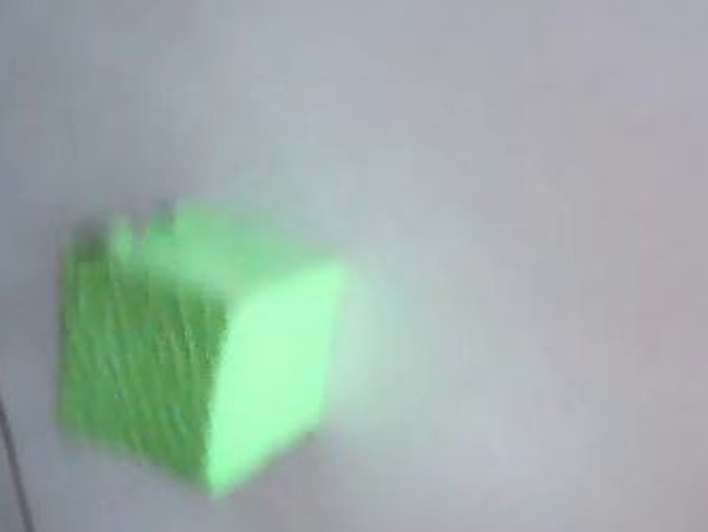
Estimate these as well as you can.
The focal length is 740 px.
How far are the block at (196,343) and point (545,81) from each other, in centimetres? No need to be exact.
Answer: ~5 cm
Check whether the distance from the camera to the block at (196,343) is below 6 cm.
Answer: no
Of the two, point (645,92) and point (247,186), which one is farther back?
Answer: point (247,186)
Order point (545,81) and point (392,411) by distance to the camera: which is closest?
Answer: point (545,81)
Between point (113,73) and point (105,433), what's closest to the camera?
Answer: point (105,433)
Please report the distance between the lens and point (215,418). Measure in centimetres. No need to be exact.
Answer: ~10 cm
